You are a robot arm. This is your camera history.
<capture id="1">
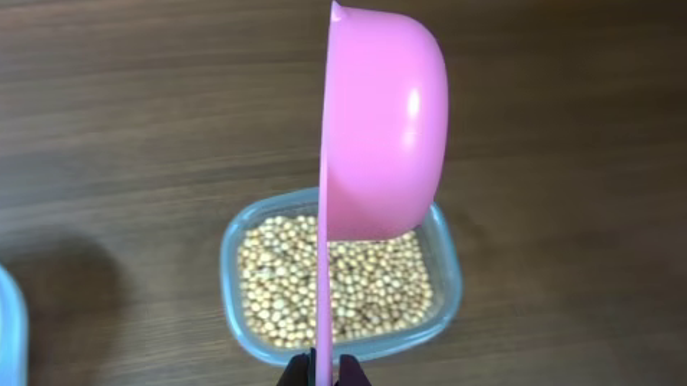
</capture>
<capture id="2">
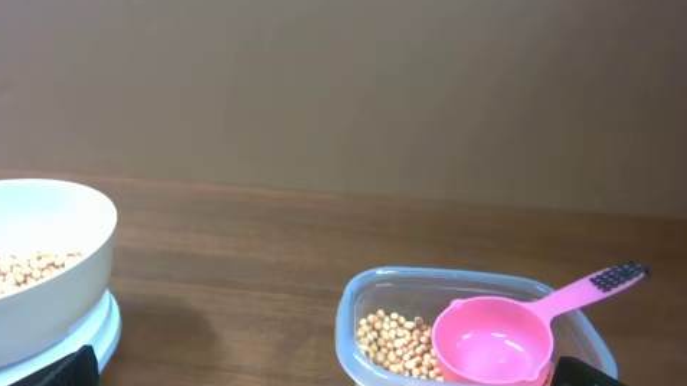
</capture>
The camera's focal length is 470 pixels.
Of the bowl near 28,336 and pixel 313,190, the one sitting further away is pixel 313,190.
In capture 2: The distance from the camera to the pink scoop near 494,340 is 328 millimetres.
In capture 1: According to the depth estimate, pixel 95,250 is 381 millimetres from the camera.
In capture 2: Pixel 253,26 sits 556 millimetres from the camera.
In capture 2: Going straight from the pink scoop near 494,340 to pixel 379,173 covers 335 millimetres.
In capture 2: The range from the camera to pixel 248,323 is 385 millimetres.
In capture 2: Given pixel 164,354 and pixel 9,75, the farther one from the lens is pixel 9,75.
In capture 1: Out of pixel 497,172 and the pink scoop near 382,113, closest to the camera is the pink scoop near 382,113.
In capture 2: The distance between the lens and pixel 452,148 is 616 millimetres.
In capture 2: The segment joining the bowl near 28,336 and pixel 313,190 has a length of 415 millimetres.
